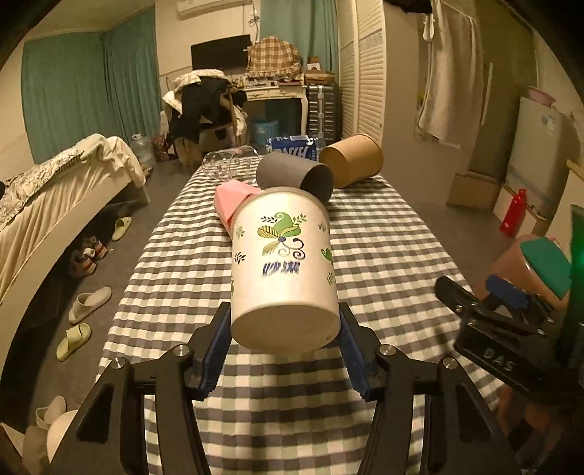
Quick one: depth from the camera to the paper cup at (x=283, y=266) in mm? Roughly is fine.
95
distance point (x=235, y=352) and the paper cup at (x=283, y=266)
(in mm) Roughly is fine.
107
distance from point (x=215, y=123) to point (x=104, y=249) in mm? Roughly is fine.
1217
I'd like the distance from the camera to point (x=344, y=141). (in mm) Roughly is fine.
336
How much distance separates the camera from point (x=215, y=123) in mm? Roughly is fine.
1498
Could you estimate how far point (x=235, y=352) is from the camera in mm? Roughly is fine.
162
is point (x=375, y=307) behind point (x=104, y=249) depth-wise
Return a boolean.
False
